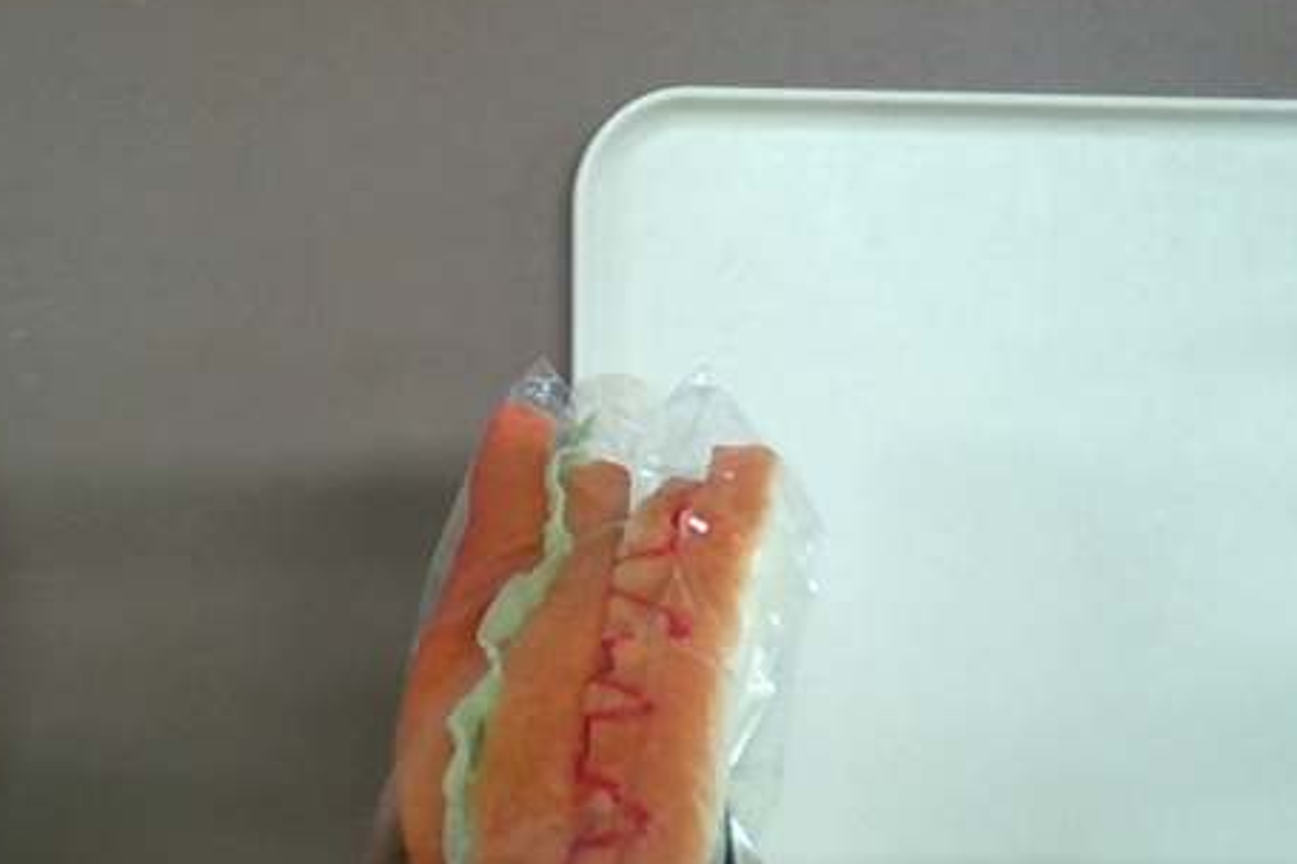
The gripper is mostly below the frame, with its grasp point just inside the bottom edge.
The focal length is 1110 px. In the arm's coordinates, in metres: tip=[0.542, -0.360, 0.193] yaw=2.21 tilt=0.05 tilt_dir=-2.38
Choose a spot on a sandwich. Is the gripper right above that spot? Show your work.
Sandwich: at (580, 754)
Spot straight below the gripper: (572, 833)
Gap right in the picture ~ 0.004 m
Gap up in the picture ~ 0.026 m
Picture right, in the arm's axes = (cos(yaw), sin(yaw)) = (cos(2.21), sin(2.21)) = (-0.597, 0.803)
Picture up, in the arm's axes = (-sin(yaw), cos(yaw)) = (-0.803, -0.597)
Move = gap right * picture right + gap up * picture up = 0.004 * (-0.597, 0.803) + 0.026 * (-0.803, -0.597) = (-0.023, -0.012) m
Target = tip + move = (0.542, -0.360) + (-0.023, -0.012) = (0.519, -0.372) m
Length of the move = sqrt((-0.023)**2 + (-0.012)**2) = 0.026 m
Lined up (within 0.02 m)? 0.026 >= 0.02, so no
